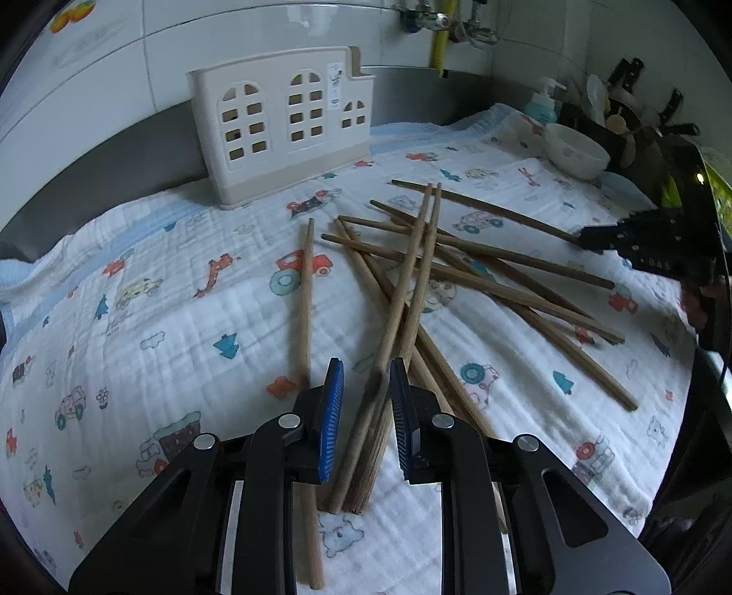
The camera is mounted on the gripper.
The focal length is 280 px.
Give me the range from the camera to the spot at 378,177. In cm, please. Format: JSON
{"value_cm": 28.1}
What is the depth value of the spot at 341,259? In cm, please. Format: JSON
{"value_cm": 19.5}
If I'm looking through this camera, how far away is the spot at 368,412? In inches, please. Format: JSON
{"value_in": 4.8}
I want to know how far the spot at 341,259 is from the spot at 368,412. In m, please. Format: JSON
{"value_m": 0.109}
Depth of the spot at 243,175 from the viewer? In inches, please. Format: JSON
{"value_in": 9.0}
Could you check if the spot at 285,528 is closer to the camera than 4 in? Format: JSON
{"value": true}
